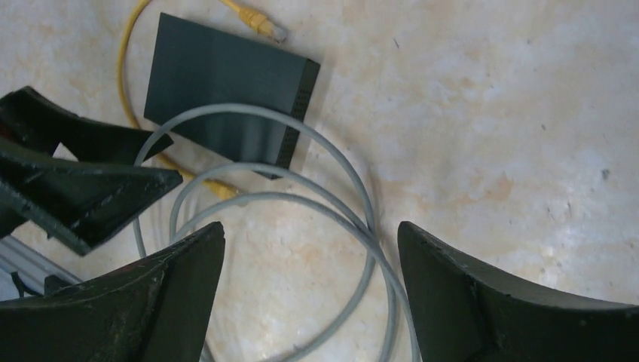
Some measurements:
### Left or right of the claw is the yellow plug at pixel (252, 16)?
left

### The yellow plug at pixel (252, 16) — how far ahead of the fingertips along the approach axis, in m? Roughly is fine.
around 0.20m

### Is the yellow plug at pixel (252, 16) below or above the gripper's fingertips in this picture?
above

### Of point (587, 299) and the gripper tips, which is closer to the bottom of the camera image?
point (587, 299)

